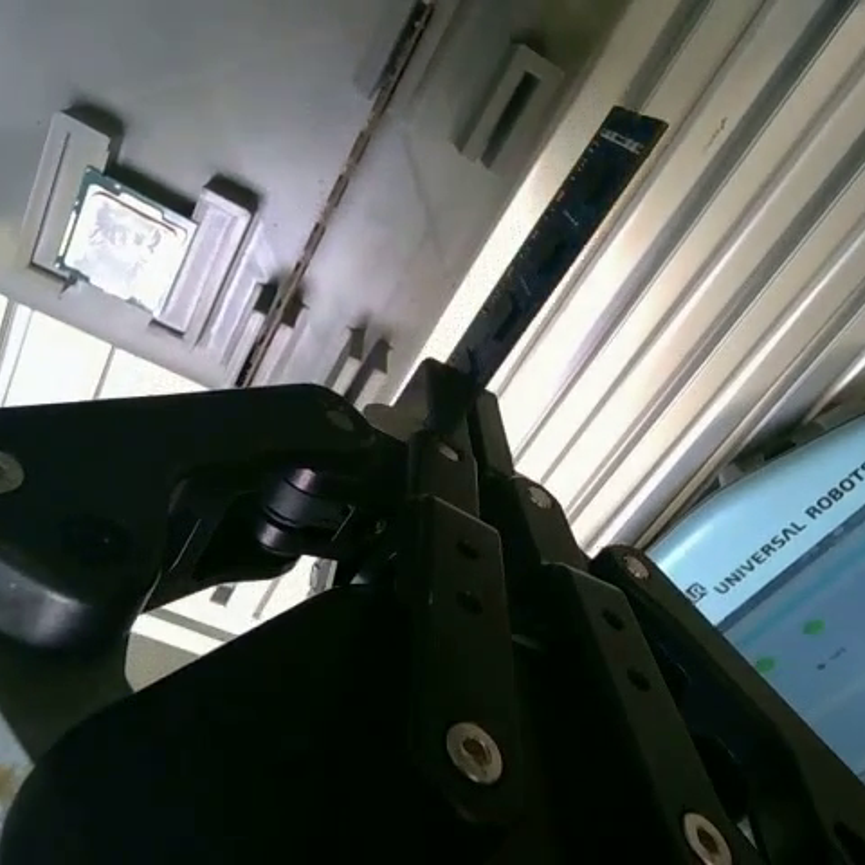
Please state where the ram is relative to the camera as three numbers (x, y, z) in centimetres, using axes x right, y down, z forward.
2.7, -3.7, 14.0
